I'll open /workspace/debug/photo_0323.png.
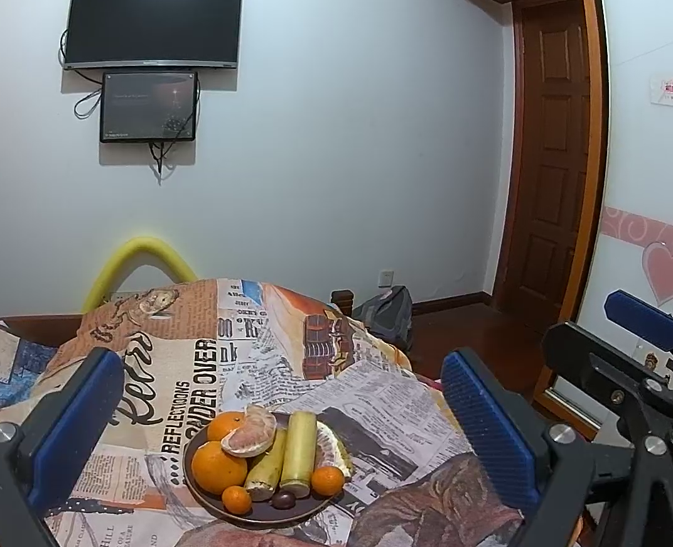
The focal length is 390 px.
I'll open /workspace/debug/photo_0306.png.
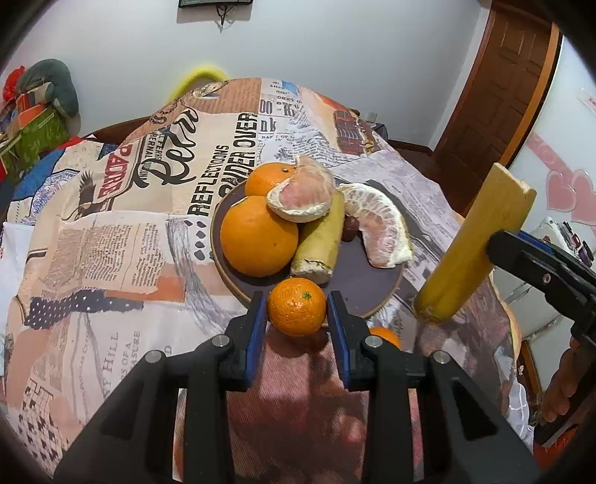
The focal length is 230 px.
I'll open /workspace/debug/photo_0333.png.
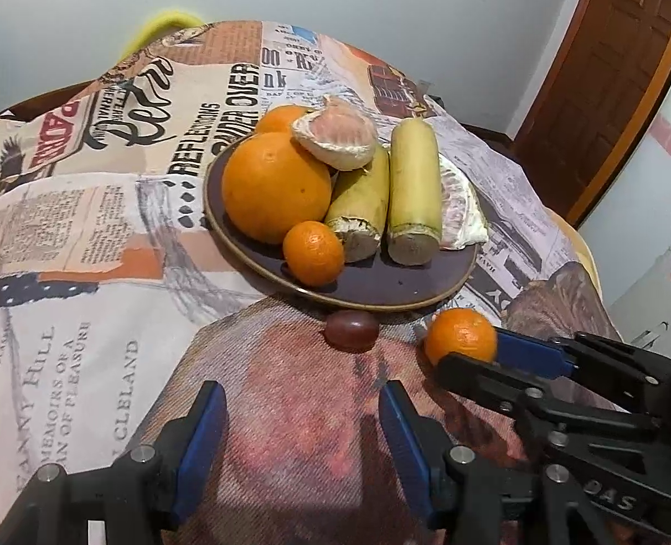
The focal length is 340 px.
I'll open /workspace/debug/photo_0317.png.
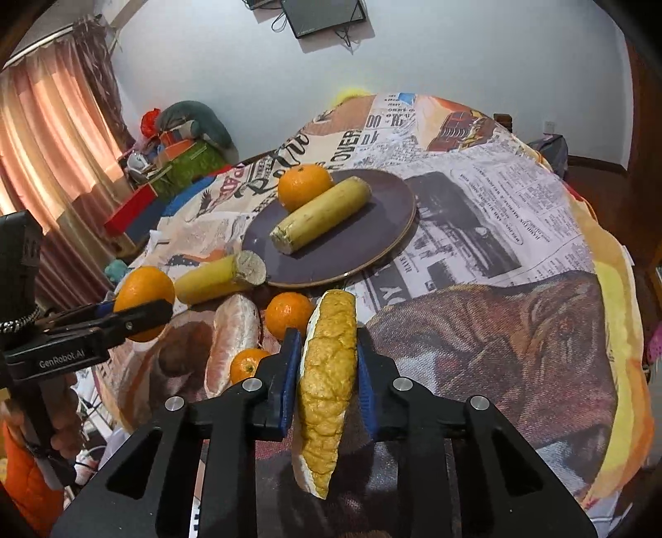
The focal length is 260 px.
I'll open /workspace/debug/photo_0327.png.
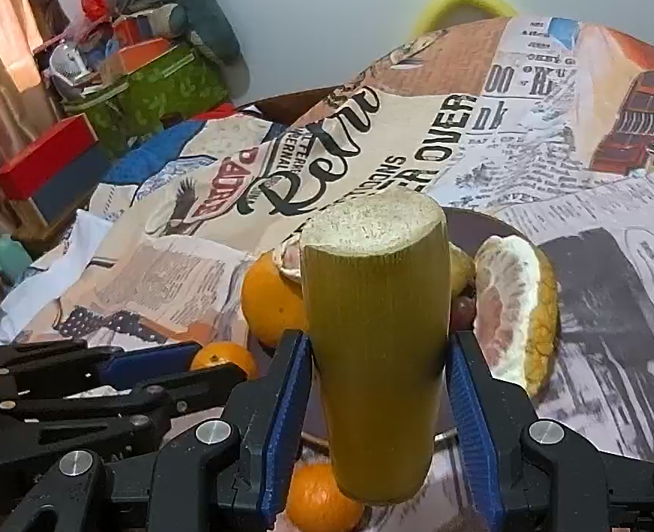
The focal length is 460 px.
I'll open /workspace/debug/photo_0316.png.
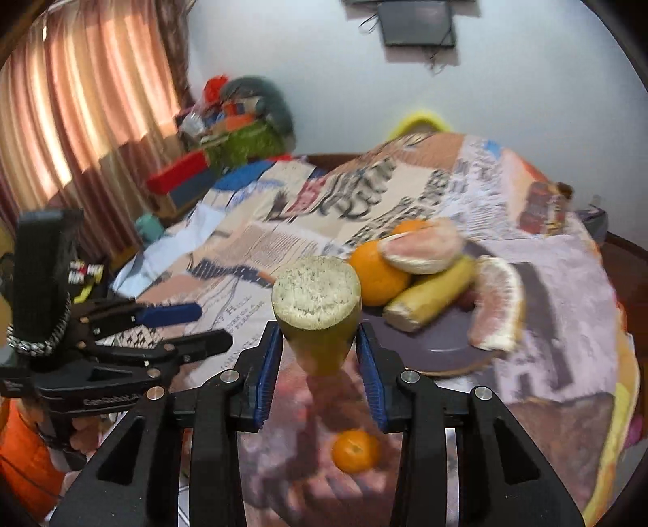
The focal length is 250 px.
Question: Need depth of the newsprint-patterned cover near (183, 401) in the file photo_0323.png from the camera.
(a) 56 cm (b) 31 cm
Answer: (a) 56 cm

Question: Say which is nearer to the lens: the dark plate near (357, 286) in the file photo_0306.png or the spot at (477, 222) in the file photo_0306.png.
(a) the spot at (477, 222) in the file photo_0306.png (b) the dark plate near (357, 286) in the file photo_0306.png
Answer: (a) the spot at (477, 222) in the file photo_0306.png

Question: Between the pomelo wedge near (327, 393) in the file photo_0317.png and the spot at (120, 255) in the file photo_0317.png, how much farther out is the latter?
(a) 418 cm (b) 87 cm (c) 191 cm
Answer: (b) 87 cm

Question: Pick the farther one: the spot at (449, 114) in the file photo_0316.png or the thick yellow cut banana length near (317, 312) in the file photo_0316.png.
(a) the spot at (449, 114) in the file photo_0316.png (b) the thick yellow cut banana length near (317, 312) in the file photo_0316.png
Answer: (a) the spot at (449, 114) in the file photo_0316.png

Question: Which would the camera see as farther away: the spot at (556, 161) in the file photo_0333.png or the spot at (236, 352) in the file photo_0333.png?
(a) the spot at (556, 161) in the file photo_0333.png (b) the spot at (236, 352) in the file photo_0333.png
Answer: (a) the spot at (556, 161) in the file photo_0333.png

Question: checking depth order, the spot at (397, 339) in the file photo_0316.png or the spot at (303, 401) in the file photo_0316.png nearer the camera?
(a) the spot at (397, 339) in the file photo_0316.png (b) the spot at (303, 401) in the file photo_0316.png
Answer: (b) the spot at (303, 401) in the file photo_0316.png

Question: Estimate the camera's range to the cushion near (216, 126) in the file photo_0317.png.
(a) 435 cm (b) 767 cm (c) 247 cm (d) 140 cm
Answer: (d) 140 cm

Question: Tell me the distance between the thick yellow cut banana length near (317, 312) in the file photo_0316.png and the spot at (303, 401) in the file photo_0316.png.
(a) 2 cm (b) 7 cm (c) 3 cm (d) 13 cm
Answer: (d) 13 cm

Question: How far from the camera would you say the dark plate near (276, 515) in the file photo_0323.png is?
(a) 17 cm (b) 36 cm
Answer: (b) 36 cm

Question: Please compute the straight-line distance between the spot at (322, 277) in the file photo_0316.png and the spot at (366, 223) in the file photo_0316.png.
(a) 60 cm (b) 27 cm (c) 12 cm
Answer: (b) 27 cm

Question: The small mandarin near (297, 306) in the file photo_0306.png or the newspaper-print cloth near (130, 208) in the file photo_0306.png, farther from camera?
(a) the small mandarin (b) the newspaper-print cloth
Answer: (b) the newspaper-print cloth

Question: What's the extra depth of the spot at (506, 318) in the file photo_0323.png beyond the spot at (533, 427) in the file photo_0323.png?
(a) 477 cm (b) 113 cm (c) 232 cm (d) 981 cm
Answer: (c) 232 cm

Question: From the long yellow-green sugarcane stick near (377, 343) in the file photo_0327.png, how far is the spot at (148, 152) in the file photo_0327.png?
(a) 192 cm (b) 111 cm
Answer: (b) 111 cm

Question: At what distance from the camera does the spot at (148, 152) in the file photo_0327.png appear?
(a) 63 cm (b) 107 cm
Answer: (b) 107 cm

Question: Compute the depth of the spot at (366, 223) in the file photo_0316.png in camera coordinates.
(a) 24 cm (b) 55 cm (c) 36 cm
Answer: (c) 36 cm

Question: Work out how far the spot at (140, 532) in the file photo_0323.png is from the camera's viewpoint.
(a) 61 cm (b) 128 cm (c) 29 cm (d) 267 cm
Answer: (c) 29 cm

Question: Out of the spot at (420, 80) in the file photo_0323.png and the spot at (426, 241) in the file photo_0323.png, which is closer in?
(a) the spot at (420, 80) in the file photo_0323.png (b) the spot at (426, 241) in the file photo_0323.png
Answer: (a) the spot at (420, 80) in the file photo_0323.png

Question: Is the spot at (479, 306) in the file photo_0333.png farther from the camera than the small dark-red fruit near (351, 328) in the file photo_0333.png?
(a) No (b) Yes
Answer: (b) Yes

